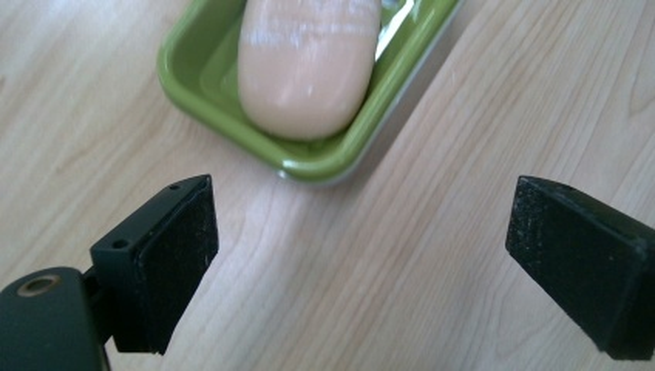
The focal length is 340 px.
closer to viewer point [399, 85] vs point [462, 125] ... point [399, 85]
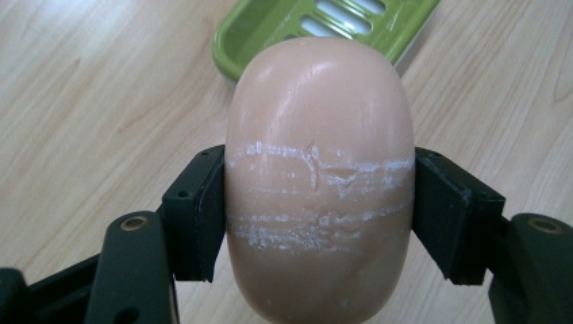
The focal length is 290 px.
closer to viewer point [389, 227] vs point [141, 186] ... point [389, 227]
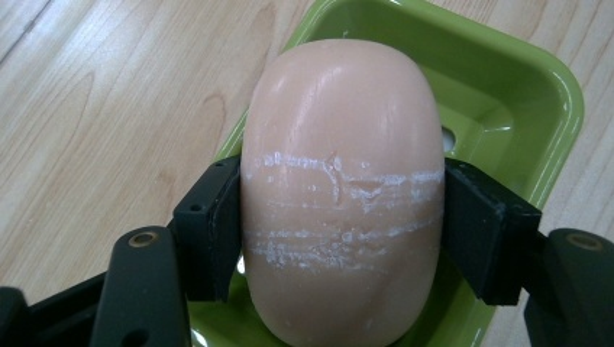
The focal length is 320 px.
closer to viewer point [146, 256] vs point [96, 96] ... point [146, 256]
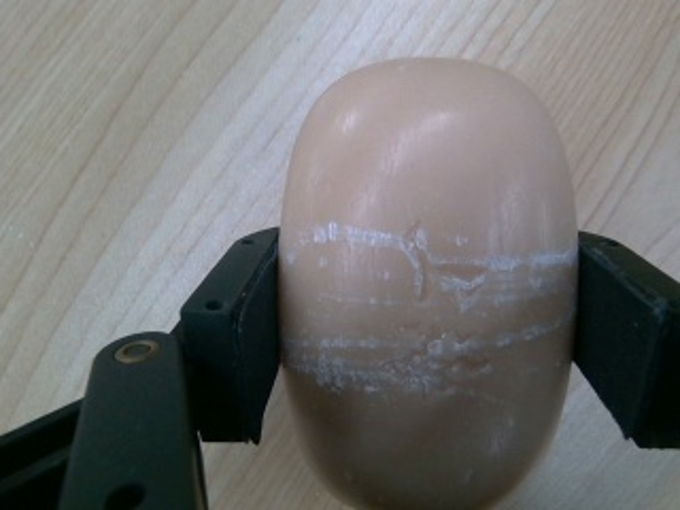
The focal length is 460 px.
closer to viewer point [209, 398] vs point [209, 460] ... point [209, 398]
